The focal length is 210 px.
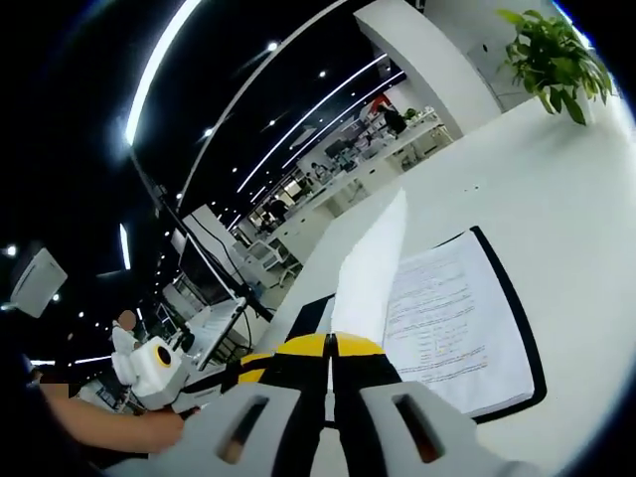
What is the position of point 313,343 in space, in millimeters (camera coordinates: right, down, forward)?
(-6, 48, 92)

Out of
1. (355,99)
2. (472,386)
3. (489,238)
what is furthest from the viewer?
(355,99)

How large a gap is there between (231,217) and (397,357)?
596.3 cm

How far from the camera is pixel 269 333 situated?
582 millimetres

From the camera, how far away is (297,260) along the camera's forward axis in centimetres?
337.3

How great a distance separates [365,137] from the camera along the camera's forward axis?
15.129 ft

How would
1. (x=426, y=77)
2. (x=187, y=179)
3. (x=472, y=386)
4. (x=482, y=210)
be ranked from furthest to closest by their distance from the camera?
(x=187, y=179)
(x=426, y=77)
(x=482, y=210)
(x=472, y=386)

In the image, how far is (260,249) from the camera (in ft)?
10.97

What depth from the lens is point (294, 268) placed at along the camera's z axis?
133.77 inches

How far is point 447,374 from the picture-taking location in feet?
0.53

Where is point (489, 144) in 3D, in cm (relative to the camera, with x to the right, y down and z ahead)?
(57.3, -34.6, 50.9)

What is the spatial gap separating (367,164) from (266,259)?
2.16 metres

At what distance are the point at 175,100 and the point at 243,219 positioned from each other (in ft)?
13.31

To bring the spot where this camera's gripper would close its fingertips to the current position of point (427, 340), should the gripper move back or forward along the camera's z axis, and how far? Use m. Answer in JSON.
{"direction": "forward", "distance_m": 0.094}

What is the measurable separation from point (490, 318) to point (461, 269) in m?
0.11

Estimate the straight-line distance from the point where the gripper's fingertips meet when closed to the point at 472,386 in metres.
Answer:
0.15

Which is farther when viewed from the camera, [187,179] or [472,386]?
[187,179]

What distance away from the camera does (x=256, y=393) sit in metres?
0.05

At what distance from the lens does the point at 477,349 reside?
15.7 cm

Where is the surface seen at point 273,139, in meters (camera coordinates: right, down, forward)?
(-1.320, -2.602, 4.710)

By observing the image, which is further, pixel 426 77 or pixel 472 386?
pixel 426 77

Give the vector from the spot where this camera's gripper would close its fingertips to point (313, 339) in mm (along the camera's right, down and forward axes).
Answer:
(-10, -14, -29)

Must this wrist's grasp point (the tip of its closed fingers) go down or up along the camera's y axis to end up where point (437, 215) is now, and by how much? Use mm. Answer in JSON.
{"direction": "up", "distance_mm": 129}

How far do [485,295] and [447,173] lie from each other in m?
0.54

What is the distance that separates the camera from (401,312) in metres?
0.29

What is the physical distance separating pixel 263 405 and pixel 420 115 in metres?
5.75
